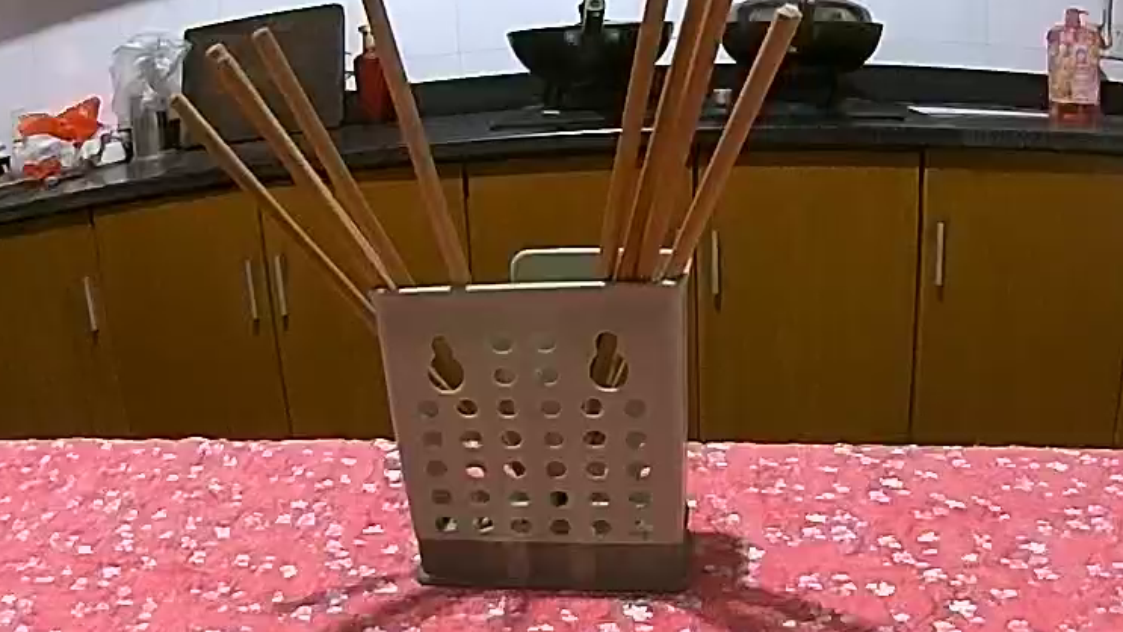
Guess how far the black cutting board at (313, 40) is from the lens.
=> 184.7 cm
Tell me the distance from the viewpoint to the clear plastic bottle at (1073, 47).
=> 179.3 cm
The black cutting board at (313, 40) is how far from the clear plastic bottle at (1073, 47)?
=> 170.7 cm
